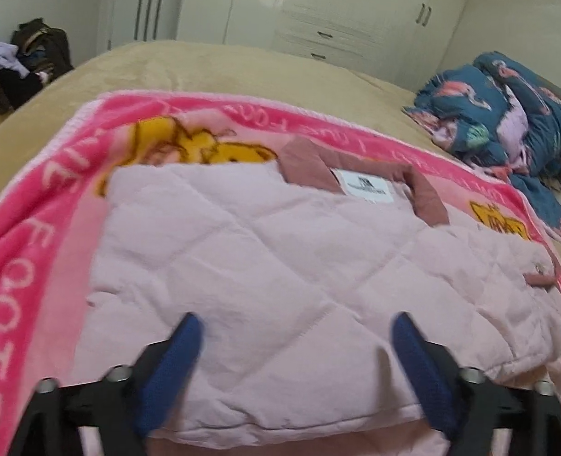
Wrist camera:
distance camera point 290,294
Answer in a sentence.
The camera is 133 millimetres from point 290,294.
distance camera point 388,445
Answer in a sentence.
The camera is 133 millimetres from point 388,445.
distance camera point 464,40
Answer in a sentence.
The camera is 1766 millimetres from point 464,40.
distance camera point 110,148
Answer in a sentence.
The camera is 285 millimetres from point 110,148.
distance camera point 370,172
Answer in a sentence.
The camera is 384 millimetres from point 370,172.
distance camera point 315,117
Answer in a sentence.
The camera is 530 millimetres from point 315,117.
